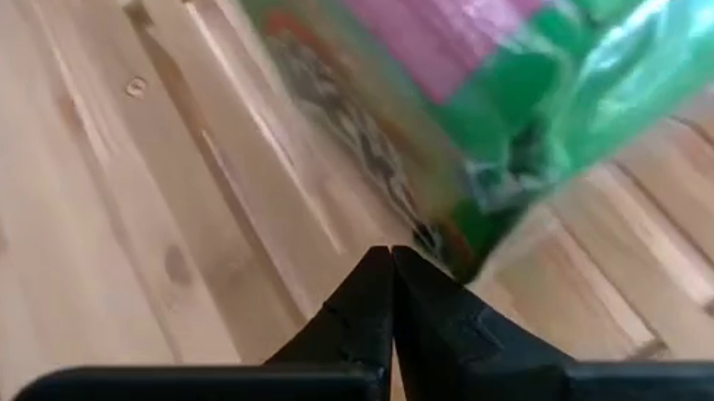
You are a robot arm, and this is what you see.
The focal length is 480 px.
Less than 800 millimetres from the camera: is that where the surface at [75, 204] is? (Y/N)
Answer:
Y.
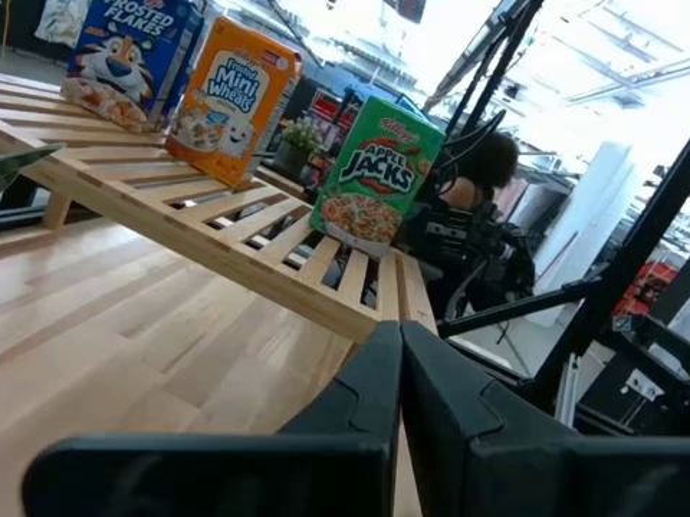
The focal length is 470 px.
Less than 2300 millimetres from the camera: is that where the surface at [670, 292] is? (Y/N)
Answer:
N.
